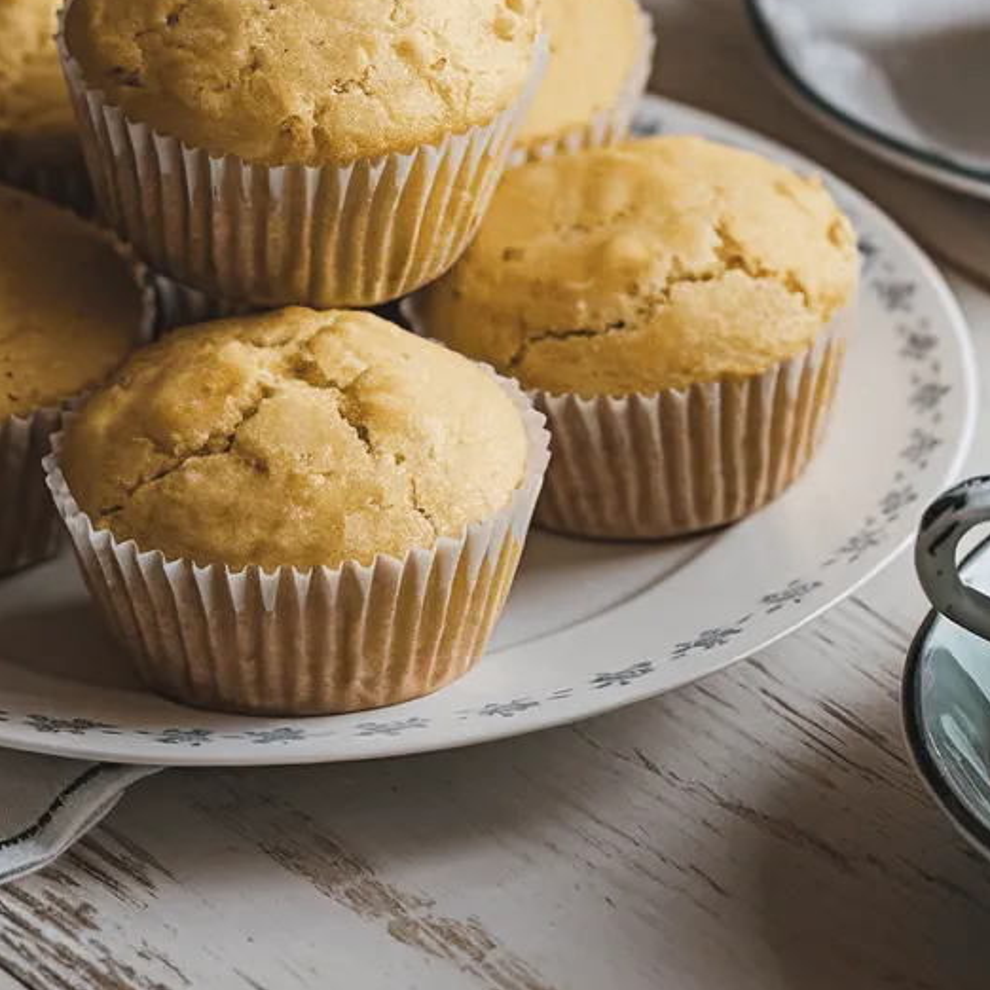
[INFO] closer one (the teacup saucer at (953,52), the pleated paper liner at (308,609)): the pleated paper liner
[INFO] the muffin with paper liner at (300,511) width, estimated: 6.6 centimeters
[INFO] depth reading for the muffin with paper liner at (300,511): 61.4 centimeters
